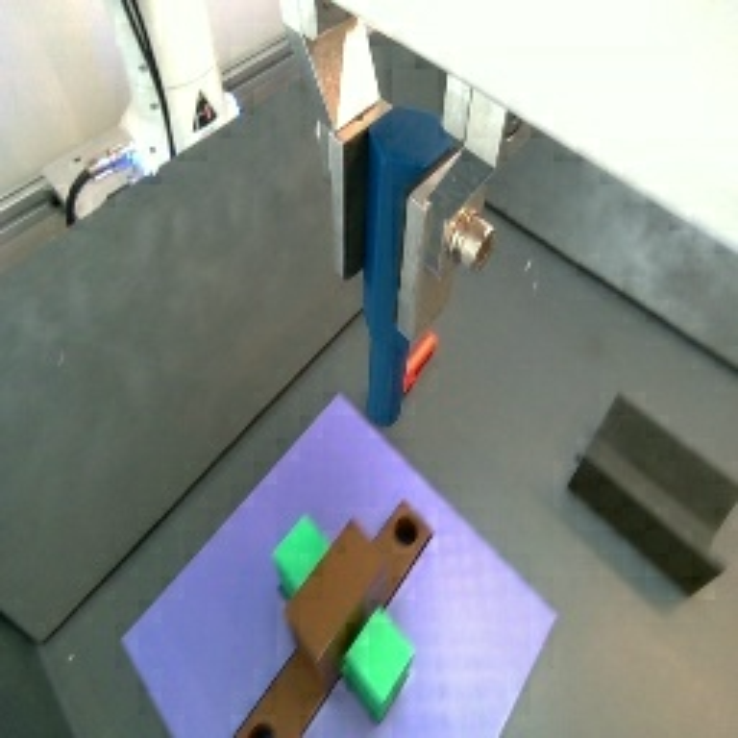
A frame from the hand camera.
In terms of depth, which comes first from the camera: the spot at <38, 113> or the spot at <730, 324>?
the spot at <730, 324>

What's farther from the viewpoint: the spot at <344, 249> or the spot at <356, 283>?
the spot at <356, 283>

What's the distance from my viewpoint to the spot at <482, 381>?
about 51 cm

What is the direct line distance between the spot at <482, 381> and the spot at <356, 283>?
about 17 cm

